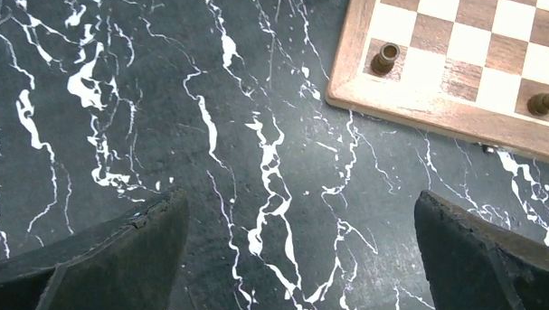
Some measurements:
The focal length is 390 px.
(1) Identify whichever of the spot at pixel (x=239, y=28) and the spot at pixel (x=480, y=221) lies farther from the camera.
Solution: The spot at pixel (x=239, y=28).
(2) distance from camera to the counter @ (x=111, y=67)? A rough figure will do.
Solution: 0.34m.
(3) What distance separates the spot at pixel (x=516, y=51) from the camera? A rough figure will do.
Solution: 0.29m.
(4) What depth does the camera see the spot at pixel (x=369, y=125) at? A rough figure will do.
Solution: 0.32m.
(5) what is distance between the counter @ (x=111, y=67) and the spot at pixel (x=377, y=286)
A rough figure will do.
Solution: 0.29m.
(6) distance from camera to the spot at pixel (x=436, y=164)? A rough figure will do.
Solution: 0.31m.
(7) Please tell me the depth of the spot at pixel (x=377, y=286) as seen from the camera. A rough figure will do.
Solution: 0.31m.
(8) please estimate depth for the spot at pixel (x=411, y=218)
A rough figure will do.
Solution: 0.31m.
